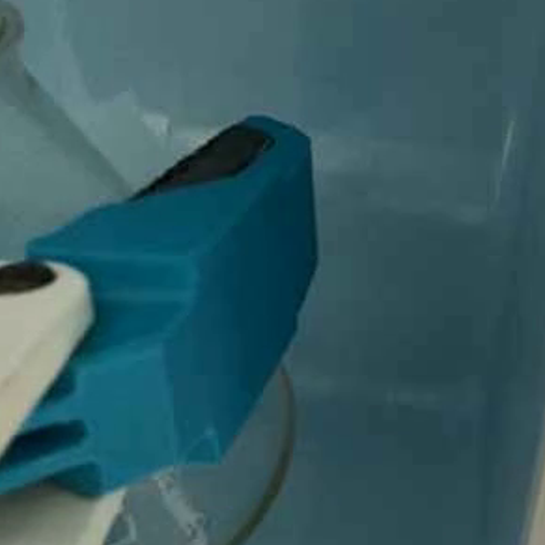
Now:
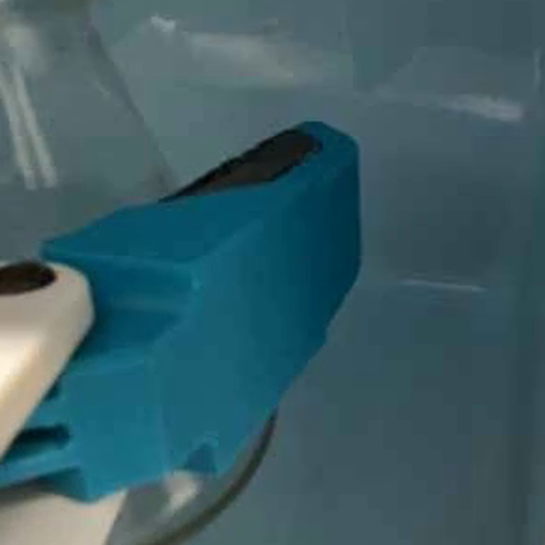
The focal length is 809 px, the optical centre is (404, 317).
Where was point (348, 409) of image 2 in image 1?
[304, 544]
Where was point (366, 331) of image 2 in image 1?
[327, 460]
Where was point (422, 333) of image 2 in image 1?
[381, 462]
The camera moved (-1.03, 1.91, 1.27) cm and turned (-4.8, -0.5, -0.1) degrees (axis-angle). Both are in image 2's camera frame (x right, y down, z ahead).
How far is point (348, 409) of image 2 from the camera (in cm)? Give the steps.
Match in image 1: (304, 544)
Lens distortion: small
Corrected for the turn = (304, 544) rotated by (4.8, 0.5, 0.1) degrees = (313, 472)
Parallax in y = 472 - 409 = 63 px
Pixels from centre = 472 - 317 = 155 px
Depth = (focal length * move down - pixels from centre * move ahead) / parallax = (809 * 1.91 - 155 * 1.27) / 63 = (1545.19 - 196.85) / 63 = 1348.34 / 63 = 21.4 cm
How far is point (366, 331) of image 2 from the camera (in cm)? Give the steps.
Match in image 1: (327, 460)
Lens distortion: small
Corrected for the turn = (327, 460) rotated by (4.8, 0.5, 0.1) degrees = (335, 391)
Parallax in y = 391 - 331 = 60 px
Pixels from centre = 391 - 317 = 74 px
Depth = (focal length * move down - pixels from centre * move ahead) / parallax = (809 * 1.91 - 74 * 1.27) / 60 = (1545.19 - 93.98) / 60 = 1451.21 / 60 = 24.2 cm
